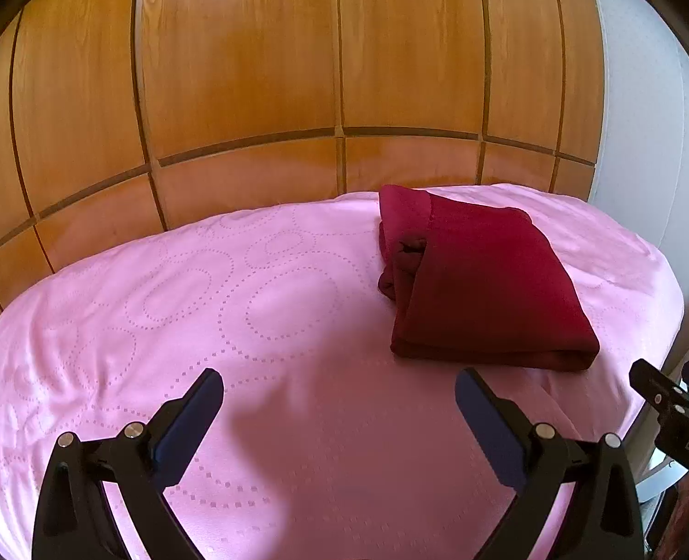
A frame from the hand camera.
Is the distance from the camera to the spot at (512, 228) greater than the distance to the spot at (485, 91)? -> No.
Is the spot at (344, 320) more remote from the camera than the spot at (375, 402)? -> Yes.
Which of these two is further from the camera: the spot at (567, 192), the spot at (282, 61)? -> The more distant is the spot at (567, 192).
